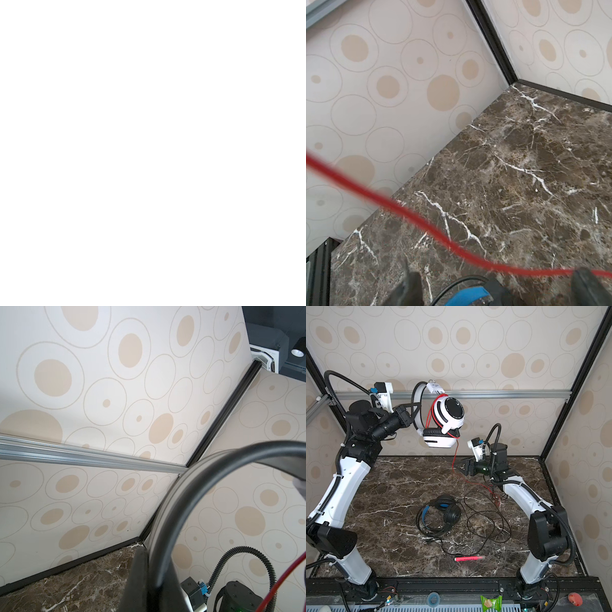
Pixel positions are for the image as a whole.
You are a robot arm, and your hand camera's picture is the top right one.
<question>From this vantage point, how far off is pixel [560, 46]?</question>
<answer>Depth: 20.5 inches.</answer>
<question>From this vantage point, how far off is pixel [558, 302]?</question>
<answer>Depth: 12.5 inches.</answer>
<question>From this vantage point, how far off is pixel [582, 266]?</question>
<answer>Depth: 12.7 inches.</answer>
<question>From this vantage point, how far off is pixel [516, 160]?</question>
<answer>Depth: 20.9 inches.</answer>
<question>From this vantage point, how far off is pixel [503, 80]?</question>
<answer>Depth: 32.1 inches.</answer>
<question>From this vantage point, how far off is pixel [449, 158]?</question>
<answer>Depth: 27.2 inches.</answer>
